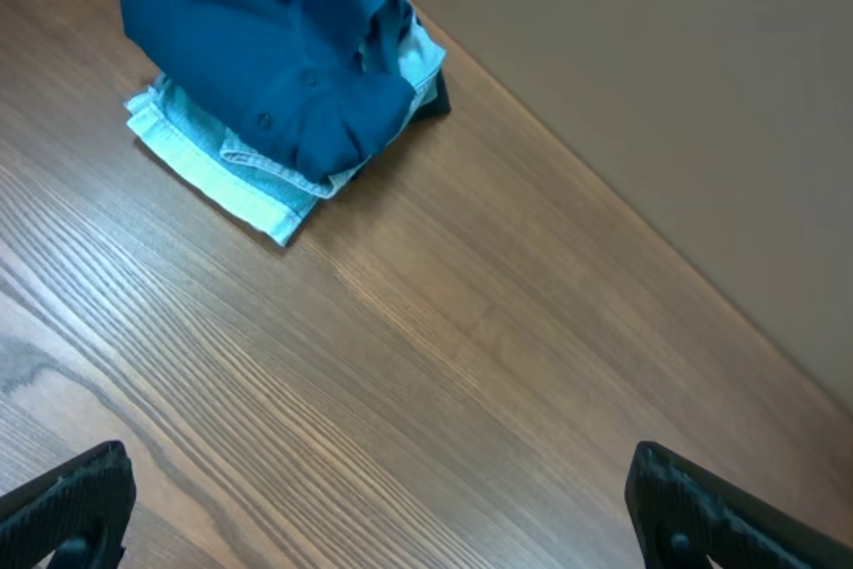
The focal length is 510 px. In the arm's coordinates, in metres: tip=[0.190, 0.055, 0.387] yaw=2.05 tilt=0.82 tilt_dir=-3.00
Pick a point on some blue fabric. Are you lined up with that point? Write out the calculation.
Blue fabric: at (263, 56)
Going straight down, the gripper lands at: (229, 450)
Offset right in the image: about -0.014 m (as if seen from straight overhead; perspective puts the point's pixel right of the landing spot)
Offset up in the image: about 0.332 m
Image right, in the arm's axes = (cos(yaw), sin(yaw)) = (cos(2.05), sin(2.05)) = (-0.461, 0.887)
Image up, in the arm's axes = (-sin(yaw), cos(yaw)) = (-0.887, -0.461)
Move = offset right * image right + offset up * image up = -0.014 * (-0.461, 0.887) + 0.332 * (-0.887, -0.461) = (-0.288, -0.165) m
New position = tip + move = (0.190, 0.055) + (-0.288, -0.165) = (-0.098, -0.110) m
Length of the move = sqrt((-0.288)^2 + (-0.165)^2) = 0.332 m
Lined up (within 0.02 m)? 0.332 >= 0.02, so no
